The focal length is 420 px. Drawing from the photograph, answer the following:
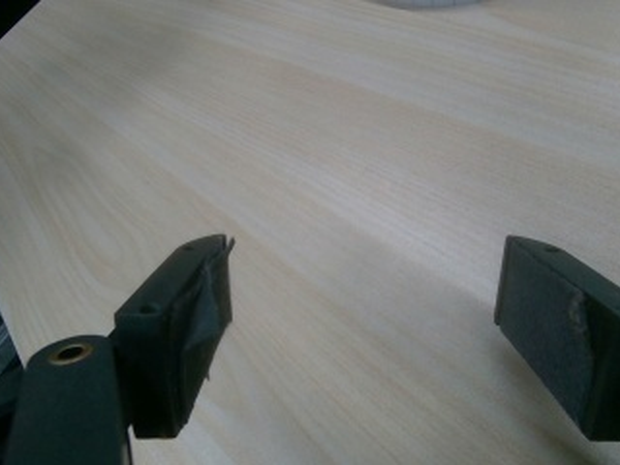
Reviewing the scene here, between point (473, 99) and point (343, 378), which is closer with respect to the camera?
point (343, 378)

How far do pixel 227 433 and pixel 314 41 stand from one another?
0.602 feet

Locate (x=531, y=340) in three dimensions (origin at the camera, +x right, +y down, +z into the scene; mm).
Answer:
(46, 22, 85)

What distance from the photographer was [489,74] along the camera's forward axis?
161 mm

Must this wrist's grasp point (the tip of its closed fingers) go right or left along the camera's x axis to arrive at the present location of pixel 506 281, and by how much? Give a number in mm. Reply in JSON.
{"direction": "right", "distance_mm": 32}

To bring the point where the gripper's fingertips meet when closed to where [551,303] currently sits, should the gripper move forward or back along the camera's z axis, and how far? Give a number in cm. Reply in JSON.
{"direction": "back", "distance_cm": 3.4}

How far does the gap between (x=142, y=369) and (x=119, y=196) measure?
17.8 centimetres

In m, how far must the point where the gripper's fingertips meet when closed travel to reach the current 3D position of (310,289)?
0.043

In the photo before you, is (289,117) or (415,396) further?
(289,117)

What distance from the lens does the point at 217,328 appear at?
9.1cm

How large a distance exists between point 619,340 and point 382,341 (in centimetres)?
7.4

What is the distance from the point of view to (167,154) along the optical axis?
0.225 m

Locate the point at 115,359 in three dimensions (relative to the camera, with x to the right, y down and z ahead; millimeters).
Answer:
(-31, 20, 68)

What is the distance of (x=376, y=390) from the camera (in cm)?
12.6

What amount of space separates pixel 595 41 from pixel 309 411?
0.535ft

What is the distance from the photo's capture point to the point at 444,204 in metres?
0.144

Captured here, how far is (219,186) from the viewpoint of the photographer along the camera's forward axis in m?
0.196

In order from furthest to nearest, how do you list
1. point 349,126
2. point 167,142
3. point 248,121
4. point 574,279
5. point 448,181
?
point 167,142 > point 248,121 > point 349,126 > point 448,181 > point 574,279

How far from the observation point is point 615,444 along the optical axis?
8.2 centimetres

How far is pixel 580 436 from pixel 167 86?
25.8 cm

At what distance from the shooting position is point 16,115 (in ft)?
1.084

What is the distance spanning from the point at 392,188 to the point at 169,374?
0.109 m

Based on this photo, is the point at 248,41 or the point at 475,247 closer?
the point at 475,247

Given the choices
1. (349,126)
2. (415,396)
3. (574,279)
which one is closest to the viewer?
(574,279)

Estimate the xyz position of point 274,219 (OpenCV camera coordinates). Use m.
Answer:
(-0.014, -0.005, 0.173)

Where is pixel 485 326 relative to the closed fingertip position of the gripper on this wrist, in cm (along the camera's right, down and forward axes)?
(3.8, 2.1, 0.9)

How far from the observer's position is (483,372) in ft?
0.380
